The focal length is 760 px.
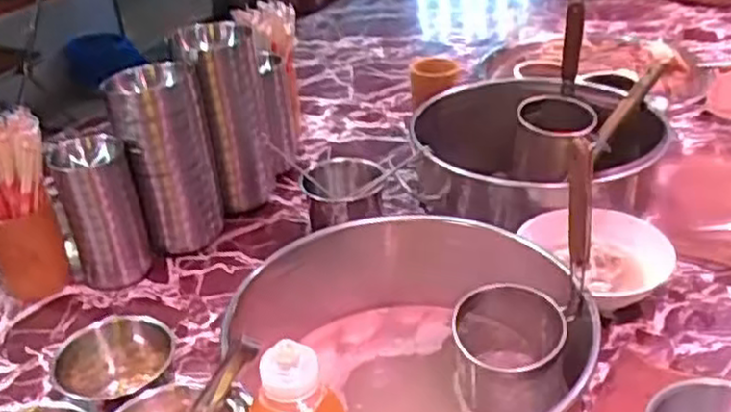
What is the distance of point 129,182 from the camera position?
0.95m

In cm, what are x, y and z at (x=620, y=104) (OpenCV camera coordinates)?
(39.2, -15.6, 116.8)

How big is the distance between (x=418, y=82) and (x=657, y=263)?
491mm

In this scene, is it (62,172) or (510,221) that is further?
(510,221)

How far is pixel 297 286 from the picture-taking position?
0.90 meters

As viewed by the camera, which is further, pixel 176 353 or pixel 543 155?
pixel 543 155

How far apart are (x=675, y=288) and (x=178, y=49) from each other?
697 millimetres

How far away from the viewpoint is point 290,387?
1.740 feet

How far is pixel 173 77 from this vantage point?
0.98 metres

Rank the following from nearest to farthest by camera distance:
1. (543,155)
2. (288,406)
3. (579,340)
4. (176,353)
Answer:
(288,406) < (579,340) < (176,353) < (543,155)

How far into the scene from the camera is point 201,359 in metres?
0.86

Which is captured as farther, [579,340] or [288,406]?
[579,340]

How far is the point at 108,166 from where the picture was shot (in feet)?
3.03

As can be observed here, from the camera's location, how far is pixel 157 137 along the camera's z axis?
3.118 ft

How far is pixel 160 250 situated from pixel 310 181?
0.22 m

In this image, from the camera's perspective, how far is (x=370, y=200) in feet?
3.36

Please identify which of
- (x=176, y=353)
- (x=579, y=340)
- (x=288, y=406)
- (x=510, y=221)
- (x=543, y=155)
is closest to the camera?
(x=288, y=406)

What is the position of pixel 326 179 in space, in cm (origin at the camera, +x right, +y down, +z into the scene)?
(-5.4, -3.6, 104.9)

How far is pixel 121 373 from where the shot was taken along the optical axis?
82.4cm

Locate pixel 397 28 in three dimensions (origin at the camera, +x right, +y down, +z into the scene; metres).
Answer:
(0.076, -0.419, 1.800)

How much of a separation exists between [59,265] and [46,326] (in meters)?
0.10

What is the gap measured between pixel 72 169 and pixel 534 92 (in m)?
0.71

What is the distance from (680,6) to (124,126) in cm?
138.9
